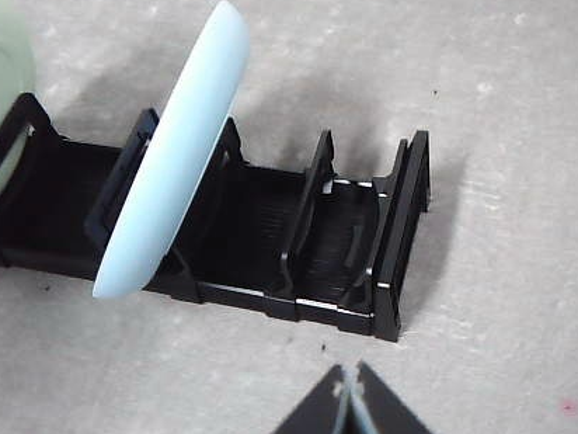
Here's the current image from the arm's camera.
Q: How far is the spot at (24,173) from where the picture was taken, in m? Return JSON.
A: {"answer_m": 0.521}
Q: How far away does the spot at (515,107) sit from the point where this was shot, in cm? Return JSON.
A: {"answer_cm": 49.8}
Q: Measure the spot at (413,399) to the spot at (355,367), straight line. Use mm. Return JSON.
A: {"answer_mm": 42}
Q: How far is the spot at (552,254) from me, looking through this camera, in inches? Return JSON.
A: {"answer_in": 16.6}
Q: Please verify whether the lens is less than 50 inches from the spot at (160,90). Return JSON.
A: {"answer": true}
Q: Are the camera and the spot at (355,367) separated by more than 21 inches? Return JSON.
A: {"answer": false}
